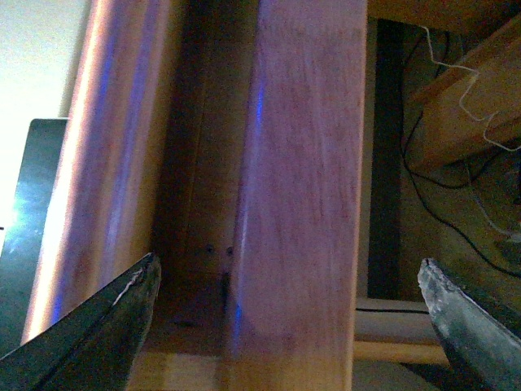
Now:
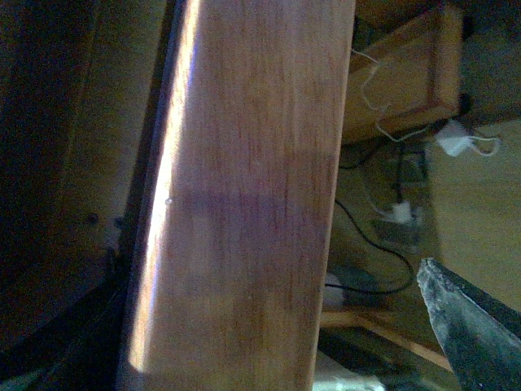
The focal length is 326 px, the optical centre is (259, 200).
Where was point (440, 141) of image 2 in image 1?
out of view
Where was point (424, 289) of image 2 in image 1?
on the gripper
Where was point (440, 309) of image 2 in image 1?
on the gripper
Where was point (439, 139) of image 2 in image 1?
out of view
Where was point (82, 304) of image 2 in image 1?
on the gripper
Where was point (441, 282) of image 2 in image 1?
on the gripper
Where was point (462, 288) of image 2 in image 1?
on the gripper
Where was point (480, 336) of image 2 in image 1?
on the gripper
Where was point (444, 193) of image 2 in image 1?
out of view
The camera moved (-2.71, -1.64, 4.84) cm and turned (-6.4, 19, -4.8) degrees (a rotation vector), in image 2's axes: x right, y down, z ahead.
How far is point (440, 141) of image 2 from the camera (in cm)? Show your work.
Match in image 1: out of view, so can't triangulate
Depth ≈ 72.6 cm
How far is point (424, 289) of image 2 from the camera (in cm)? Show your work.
Match in image 1: it moves with the camera, so can't triangulate
Depth ≈ 9.9 cm
